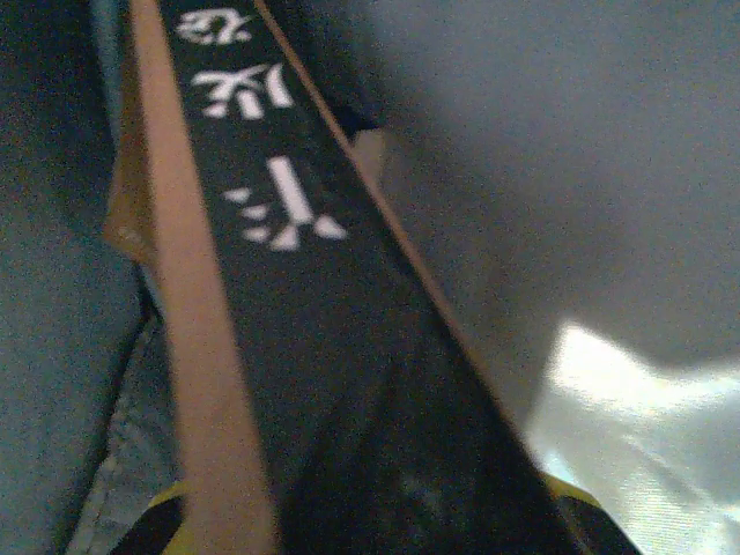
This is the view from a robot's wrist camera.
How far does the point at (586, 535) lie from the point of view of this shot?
From the lens, the point at (586, 535) is about 2.2 in away.
